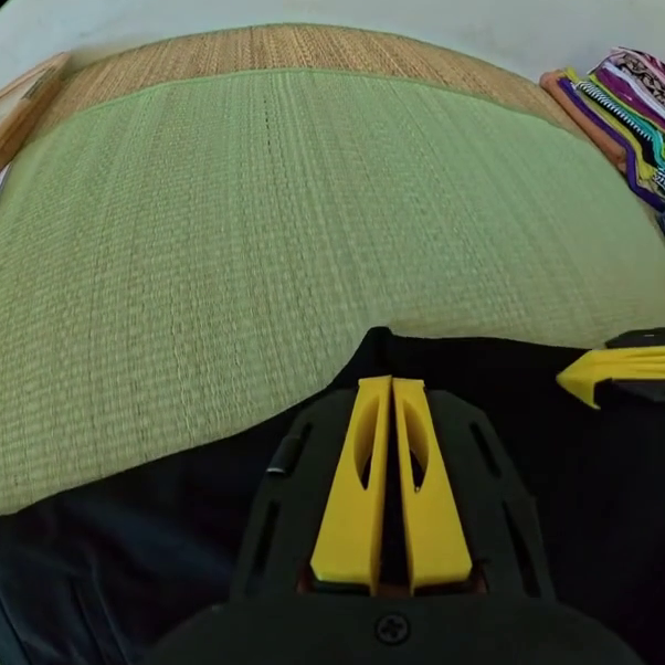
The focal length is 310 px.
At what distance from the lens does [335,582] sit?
5.3cm

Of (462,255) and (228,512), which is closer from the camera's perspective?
(228,512)

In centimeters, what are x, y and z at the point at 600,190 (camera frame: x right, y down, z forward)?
(43.5, -27.8, 38.4)

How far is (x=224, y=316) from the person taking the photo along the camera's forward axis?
200mm

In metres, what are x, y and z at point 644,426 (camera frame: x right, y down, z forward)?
(0.293, 0.075, 0.185)

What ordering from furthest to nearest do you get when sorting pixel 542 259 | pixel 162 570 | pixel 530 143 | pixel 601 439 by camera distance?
pixel 530 143
pixel 542 259
pixel 601 439
pixel 162 570

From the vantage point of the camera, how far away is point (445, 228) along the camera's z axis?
25.9cm

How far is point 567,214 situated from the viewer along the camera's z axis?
12.43 inches

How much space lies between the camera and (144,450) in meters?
0.160

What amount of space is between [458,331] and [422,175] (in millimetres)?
174

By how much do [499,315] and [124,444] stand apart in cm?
27.9

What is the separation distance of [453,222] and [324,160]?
0.430 feet

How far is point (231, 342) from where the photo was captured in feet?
0.633

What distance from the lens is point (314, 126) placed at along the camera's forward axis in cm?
30.0

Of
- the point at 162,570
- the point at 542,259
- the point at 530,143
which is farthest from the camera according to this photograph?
the point at 530,143

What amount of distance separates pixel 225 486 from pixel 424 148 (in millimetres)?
361

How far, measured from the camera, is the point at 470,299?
229 mm

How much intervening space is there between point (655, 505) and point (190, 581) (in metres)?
0.379

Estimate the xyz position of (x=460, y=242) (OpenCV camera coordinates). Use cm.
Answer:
(10.7, -8.2, 25.4)

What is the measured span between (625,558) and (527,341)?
213 mm

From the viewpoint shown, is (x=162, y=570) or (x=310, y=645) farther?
(x=162, y=570)

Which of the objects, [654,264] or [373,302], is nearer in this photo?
[373,302]

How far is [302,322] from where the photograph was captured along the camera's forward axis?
204mm
